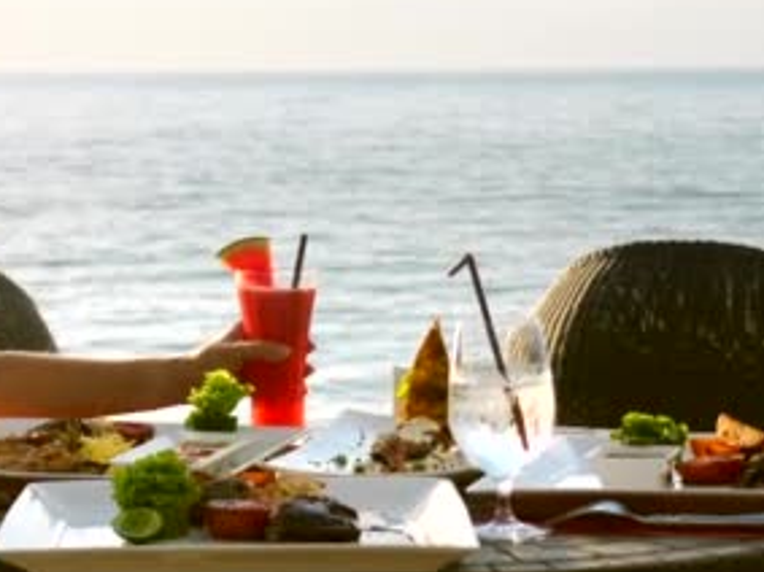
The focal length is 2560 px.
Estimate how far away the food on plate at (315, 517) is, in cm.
227.5
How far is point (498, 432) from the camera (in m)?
2.525
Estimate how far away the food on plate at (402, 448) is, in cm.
273.4
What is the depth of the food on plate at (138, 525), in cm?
231.8
